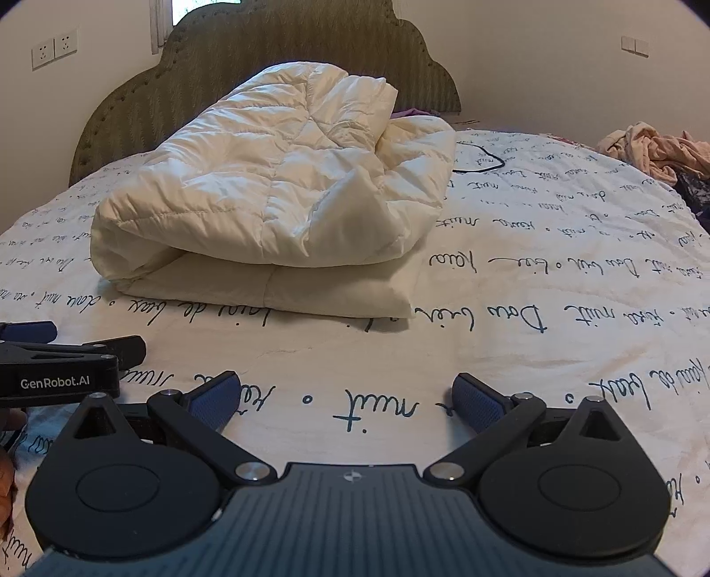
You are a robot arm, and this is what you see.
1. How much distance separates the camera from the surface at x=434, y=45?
Its depth is about 150.9cm.
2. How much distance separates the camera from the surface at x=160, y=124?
Its depth is about 87.8cm.
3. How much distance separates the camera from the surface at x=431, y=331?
Its depth is about 19.0cm.
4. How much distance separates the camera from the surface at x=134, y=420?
Its depth is about 7.5cm.
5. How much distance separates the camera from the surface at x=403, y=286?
Its depth is about 18.4cm.
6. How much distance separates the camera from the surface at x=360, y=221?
Its depth is about 16.6cm.
